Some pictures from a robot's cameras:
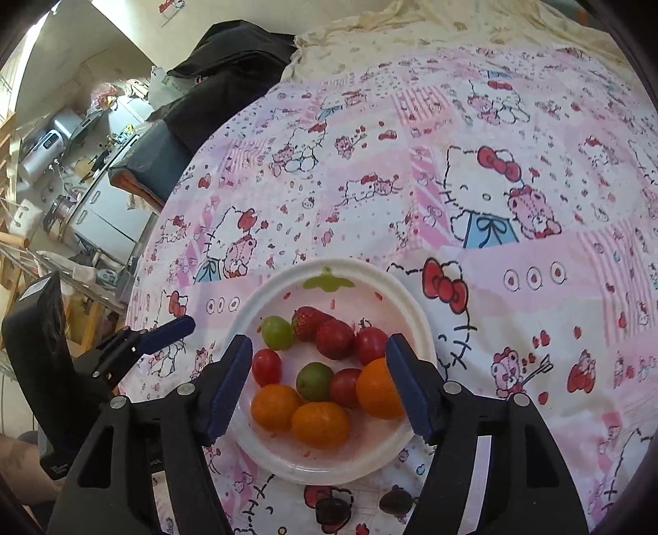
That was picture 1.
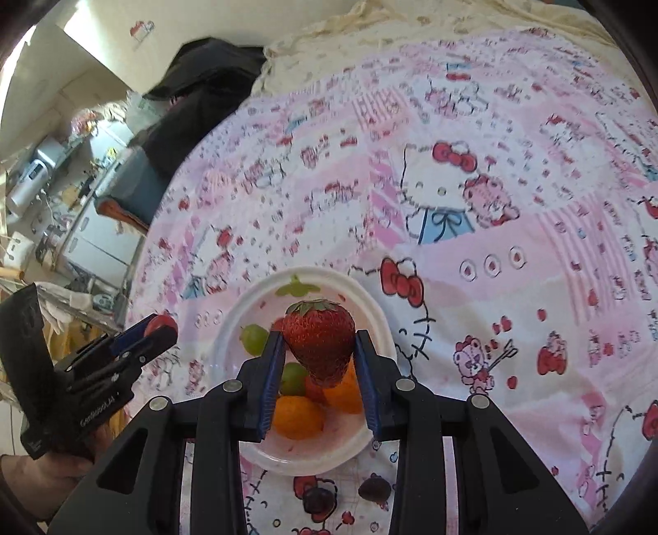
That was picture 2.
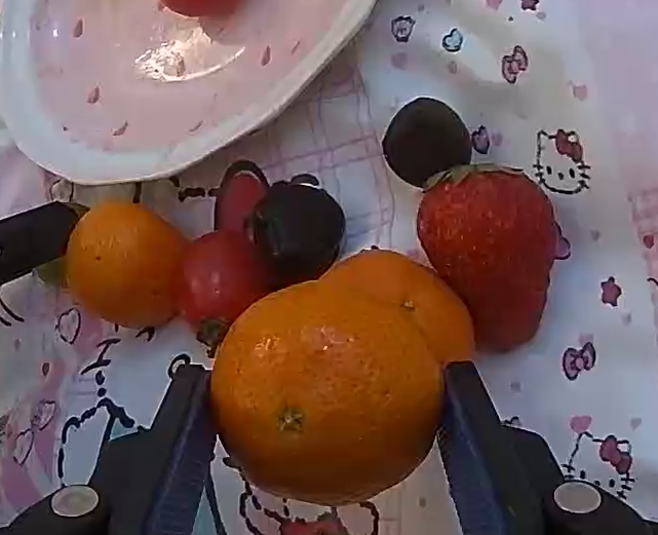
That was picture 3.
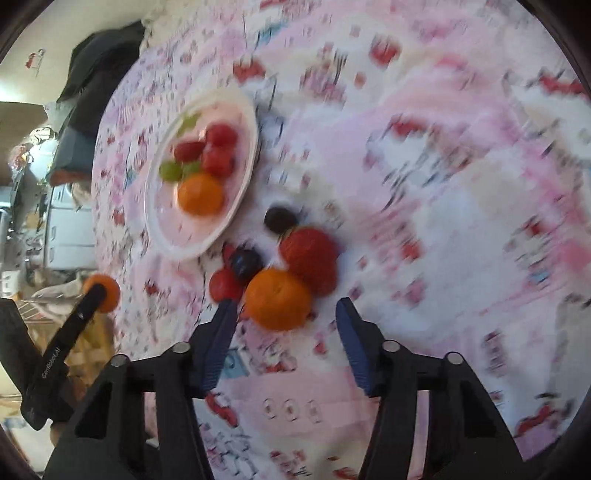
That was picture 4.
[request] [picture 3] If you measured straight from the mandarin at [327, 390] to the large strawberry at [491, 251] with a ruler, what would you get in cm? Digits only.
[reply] 6.0
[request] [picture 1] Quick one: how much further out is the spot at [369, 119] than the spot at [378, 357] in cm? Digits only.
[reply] 15.8
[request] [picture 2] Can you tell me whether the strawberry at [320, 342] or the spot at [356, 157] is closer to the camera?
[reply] strawberry at [320, 342]
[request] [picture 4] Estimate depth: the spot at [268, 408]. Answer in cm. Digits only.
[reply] 15.1
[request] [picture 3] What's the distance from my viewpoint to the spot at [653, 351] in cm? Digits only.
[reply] 13.8
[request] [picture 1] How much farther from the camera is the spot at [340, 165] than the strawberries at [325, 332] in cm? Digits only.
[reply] 12.4
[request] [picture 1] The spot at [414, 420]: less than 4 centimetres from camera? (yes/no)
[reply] No
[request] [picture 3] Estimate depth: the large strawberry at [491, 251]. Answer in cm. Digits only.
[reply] 14.4
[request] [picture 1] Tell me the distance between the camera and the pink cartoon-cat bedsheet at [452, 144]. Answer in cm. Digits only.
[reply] 23.6
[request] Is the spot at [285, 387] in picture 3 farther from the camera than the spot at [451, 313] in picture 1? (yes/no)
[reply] No
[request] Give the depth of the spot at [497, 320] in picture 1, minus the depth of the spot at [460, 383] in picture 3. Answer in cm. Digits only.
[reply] 3.8
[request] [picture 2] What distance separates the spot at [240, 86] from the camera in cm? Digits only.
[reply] 79.5
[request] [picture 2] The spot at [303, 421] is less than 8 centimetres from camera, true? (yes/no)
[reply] No
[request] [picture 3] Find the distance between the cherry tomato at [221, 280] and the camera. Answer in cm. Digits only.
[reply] 17.8
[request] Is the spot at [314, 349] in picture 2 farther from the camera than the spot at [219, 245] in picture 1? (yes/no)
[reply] No
